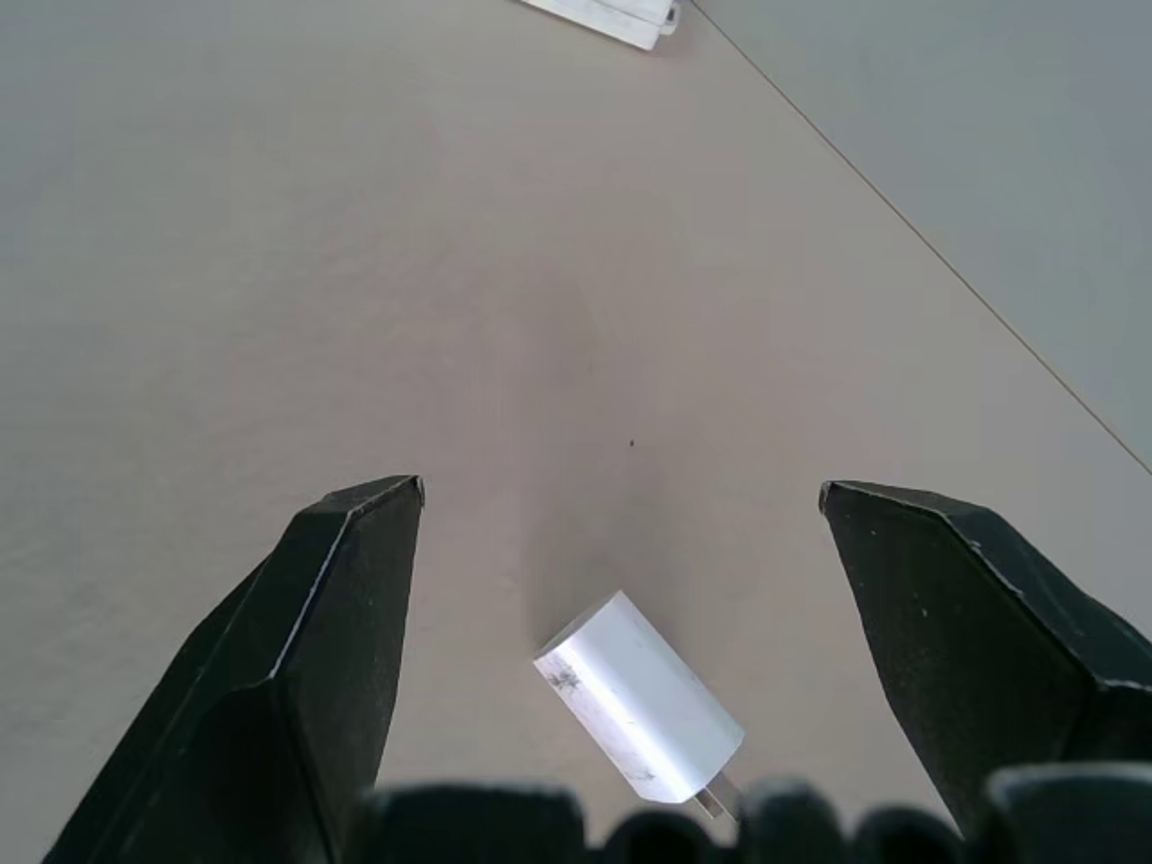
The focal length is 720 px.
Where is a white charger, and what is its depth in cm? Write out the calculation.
Location: (641, 701)
Endpoints: (608, 755), (697, 677)
Size in pixels = √((697 - 608)² + (755 - 677)²) = 118 px
Real size ≈ 3.0 cm
Distance = focal length × real size / size in pixels = 720 × 3.0 / 118 = 18.3 cm
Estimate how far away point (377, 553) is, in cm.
8.2
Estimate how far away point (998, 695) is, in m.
0.067
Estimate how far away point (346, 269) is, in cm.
23.7
